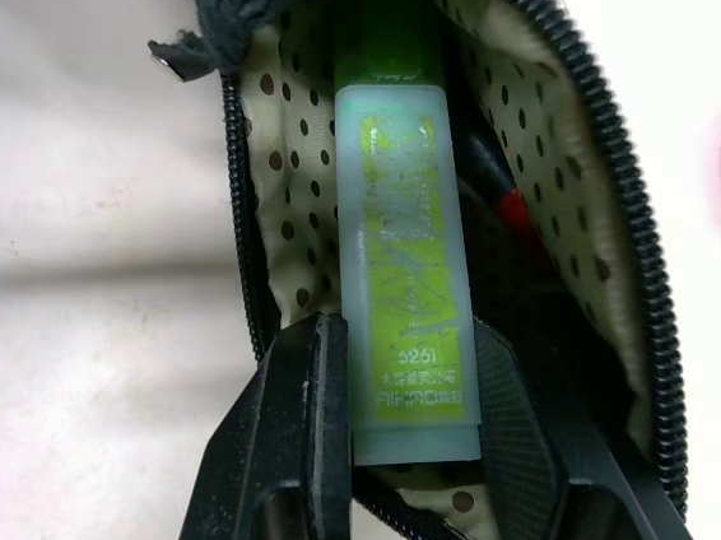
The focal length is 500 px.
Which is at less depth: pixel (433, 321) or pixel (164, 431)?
pixel (433, 321)
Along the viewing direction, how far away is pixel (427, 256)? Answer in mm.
91
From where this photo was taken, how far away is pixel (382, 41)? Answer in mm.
103
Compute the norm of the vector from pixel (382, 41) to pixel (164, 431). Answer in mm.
114
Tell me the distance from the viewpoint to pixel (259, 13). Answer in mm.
65
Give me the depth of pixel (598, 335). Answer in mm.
82
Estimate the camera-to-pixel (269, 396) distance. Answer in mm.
66
